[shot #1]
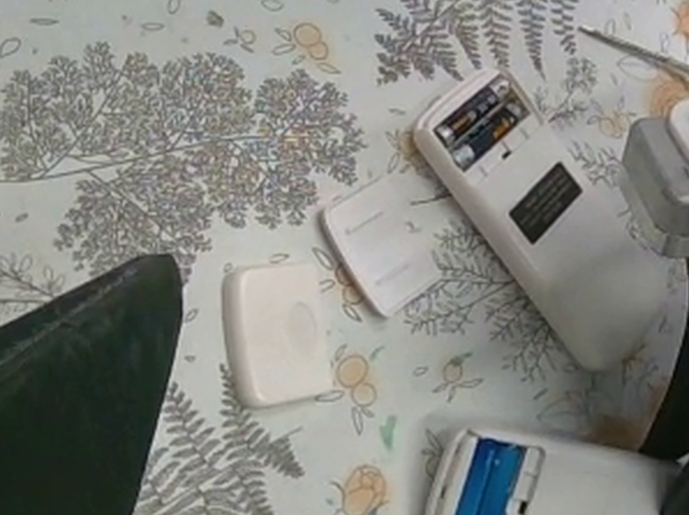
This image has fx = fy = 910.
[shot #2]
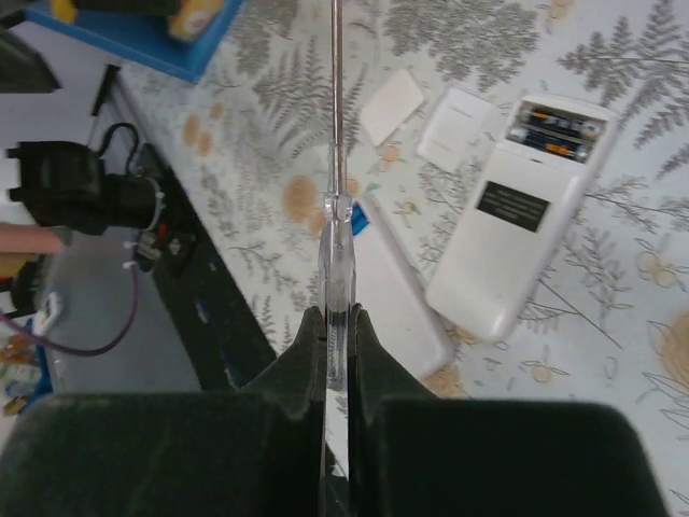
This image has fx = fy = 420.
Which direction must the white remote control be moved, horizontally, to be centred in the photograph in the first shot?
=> left
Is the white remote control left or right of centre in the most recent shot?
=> right
